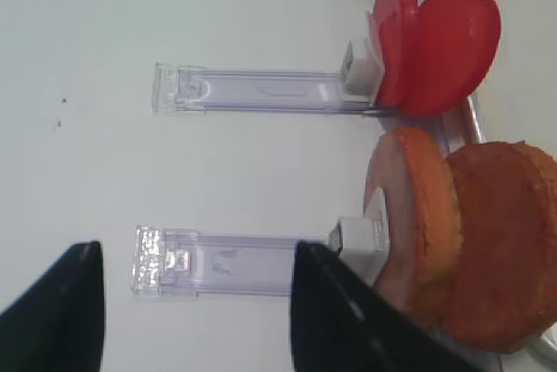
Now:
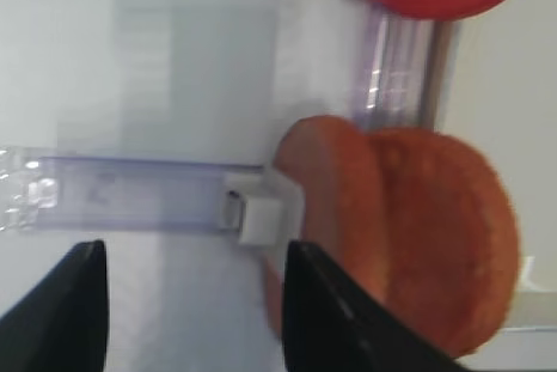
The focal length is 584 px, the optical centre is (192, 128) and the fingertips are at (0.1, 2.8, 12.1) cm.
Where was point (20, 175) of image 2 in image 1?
[160, 245]
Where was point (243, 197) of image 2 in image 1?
[339, 223]
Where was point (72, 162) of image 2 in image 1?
[201, 237]
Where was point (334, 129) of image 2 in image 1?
[403, 133]
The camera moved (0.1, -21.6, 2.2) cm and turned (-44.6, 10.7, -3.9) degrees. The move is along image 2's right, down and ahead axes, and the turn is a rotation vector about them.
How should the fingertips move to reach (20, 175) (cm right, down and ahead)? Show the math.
Match in image 1: (160, 245)
Lens distortion: small
Without the rotation = (160, 245) rotated by (44.6, -10.7, 3.9) degrees = (35, -269)
Disparity in y = -269 - 175 = -444 px
Pixels from centre = -269 - 128 = -397 px
Depth = (focal length * move down - pixels from centre * move ahead) / disparity = (584 * (-21.6) - (-397) * 2.2) / (-444) = (-12614.4 - (-873.4)) / (-444) = -11741 / (-444) = 26.4 cm
Right of the camera = (x - centre x) * depth / focal length = (20 - 192) * 26.4 / 584 = -7.8 cm
Down from the camera = (y - centre y) * depth / focal length = (175 - 128) * 26.4 / 584 = 2.1 cm
From the fingertips = (right, down, depth) - fingertips = (-7.8, 2.1, 26.4) - (0.1, 2.8, 12.1) = (-7.9, -0.7, 14.3) cm
Between the fingers? no
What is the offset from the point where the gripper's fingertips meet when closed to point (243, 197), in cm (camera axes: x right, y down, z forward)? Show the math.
Match in image 1: (339, 223)
Lens distortion: small
Without the rotation = (339, 223) rotated by (44.6, -10.7, 3.9) degrees = (249, -274)
Disparity in y = -274 - 197 = -471 px
Pixels from centre = -274 - 128 = -402 px
Depth = (focal length * move down - pixels from centre * move ahead) / disparity = (584 * (-21.6) - (-402) * 2.2) / (-471) = (-12614.4 - (-884.4)) / (-471) = -11730 / (-471) = 24.9 cm
Right of the camera = (x - centre x) * depth / focal length = (243 - 192) * 24.9 / 584 = 2.2 cm
Down from the camera = (y - centre y) * depth / focal length = (197 - 128) * 24.9 / 584 = 2.9 cm
From the fingertips = (right, down, depth) - fingertips = (2.2, 2.9, 24.9) - (0.1, 2.8, 12.1) = (2.1, 0.1, 12.8) cm
Between the fingers? no
